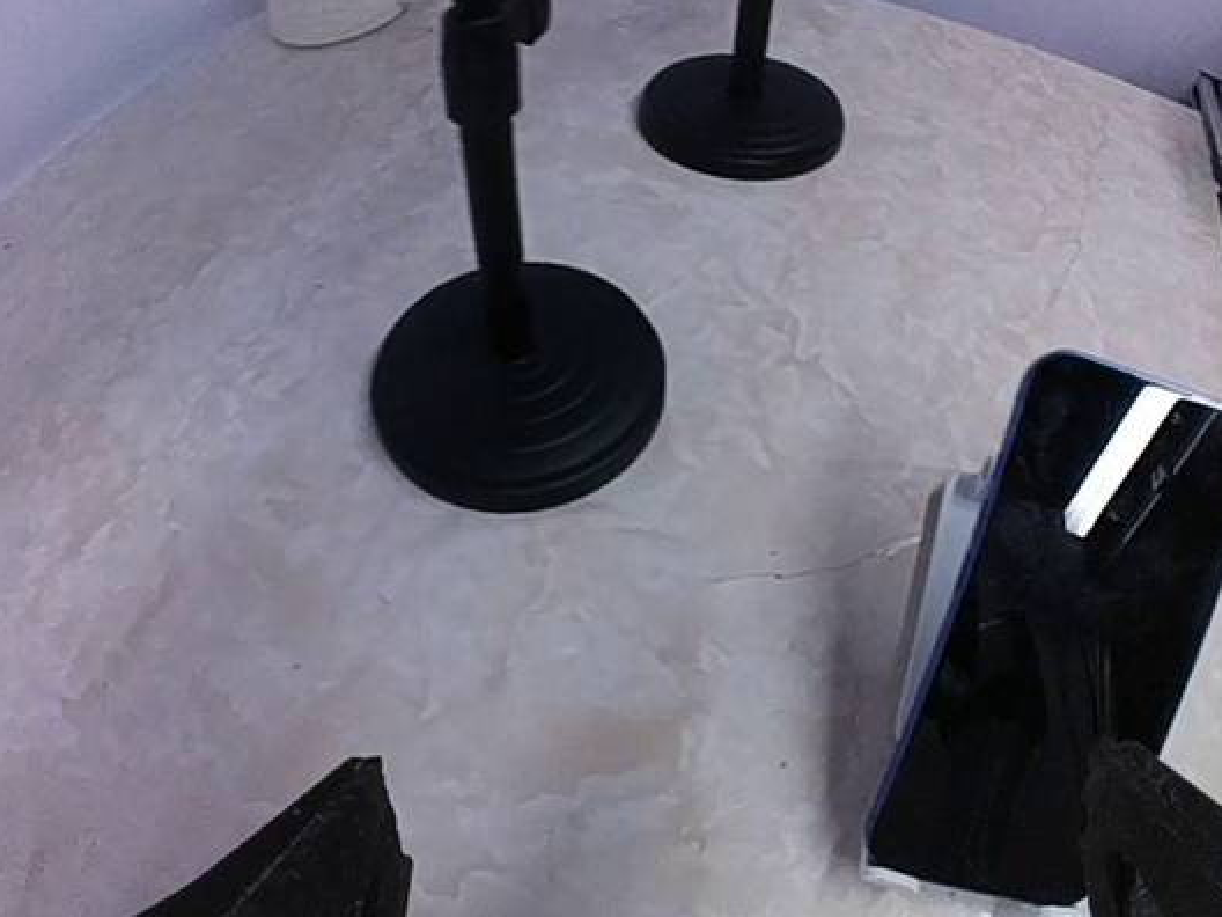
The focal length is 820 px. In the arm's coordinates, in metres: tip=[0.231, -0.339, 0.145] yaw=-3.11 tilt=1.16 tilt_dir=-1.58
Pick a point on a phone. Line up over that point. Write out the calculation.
Phone: pixel (1123, 475)
Spot straight below the gripper: (699, 902)
Offset right in the image ≈ 0.104 m
Offset up in the image ≈ 0.085 m
Image right, in the arm's axes = (cos(yaw), sin(yaw)) = (cos(-3.11), sin(-3.11)) = (-1.000, -0.032)
Image up, in the arm's axes = (-sin(yaw), cos(yaw)) = (0.032, -1.000)
Move = offset right * image right + offset up * image up = 0.104 * (-1.000, -0.032) + 0.085 * (0.032, -1.000) = (-0.101, -0.088) m
New position = tip + move = (0.231, -0.339) + (-0.101, -0.088) = (0.130, -0.427) m
Distance to move = sqrt((-0.101)^2 + (-0.088)^2) = 0.134 m
Already lined up (within 0.02 m)? 0.134 >= 0.02, so no
